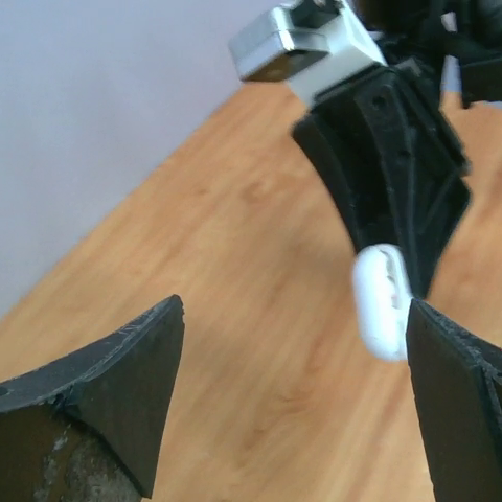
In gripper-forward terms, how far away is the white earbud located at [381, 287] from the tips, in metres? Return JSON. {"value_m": 0.063}
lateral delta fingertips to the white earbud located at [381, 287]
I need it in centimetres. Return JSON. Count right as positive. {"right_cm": 4.6}
